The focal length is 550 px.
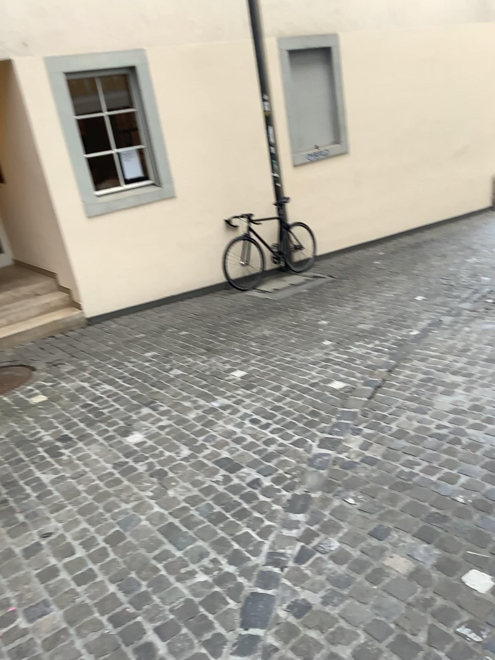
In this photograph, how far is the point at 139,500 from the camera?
8.98 ft

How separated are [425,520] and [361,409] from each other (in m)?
1.12

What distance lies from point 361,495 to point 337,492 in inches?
4.4

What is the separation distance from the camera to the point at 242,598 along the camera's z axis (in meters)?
2.05

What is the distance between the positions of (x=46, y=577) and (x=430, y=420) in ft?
6.99

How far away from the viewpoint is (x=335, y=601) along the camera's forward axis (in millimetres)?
1971

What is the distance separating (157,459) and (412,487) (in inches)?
54.9

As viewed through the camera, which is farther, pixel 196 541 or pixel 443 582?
pixel 196 541

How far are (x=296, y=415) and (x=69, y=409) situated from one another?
1.64 metres

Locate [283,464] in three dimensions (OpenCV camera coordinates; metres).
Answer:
(0.20, 0.75, 2.91)

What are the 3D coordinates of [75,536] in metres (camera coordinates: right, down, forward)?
(-0.79, 0.98, 2.51)

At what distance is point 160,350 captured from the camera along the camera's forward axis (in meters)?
4.88

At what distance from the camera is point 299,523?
2430 millimetres

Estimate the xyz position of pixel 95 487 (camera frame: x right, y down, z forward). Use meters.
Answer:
(-0.80, 0.87, 2.89)

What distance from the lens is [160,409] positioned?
3.73 m

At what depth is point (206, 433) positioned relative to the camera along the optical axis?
3346mm

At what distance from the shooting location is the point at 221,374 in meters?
4.22

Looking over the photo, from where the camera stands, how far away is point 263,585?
2.10m

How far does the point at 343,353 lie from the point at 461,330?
102 cm
